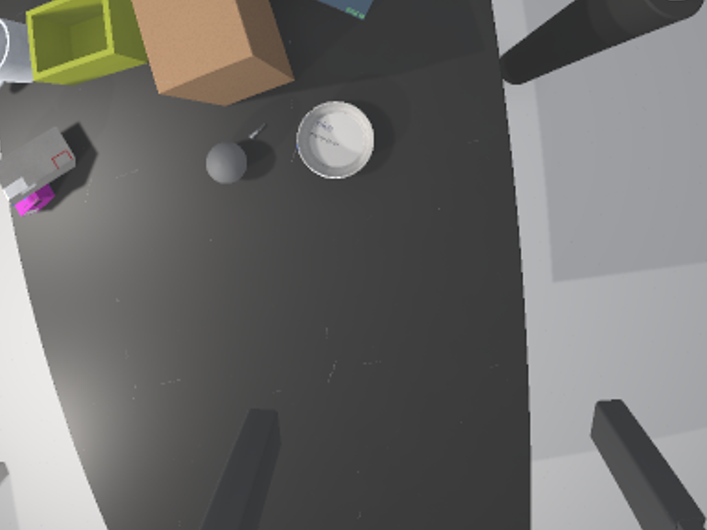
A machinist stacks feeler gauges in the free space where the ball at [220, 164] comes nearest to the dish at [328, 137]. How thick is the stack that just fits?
55 mm

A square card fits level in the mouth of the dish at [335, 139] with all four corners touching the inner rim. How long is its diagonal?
75 mm

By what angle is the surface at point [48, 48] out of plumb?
0 degrees

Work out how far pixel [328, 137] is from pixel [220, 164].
115 mm

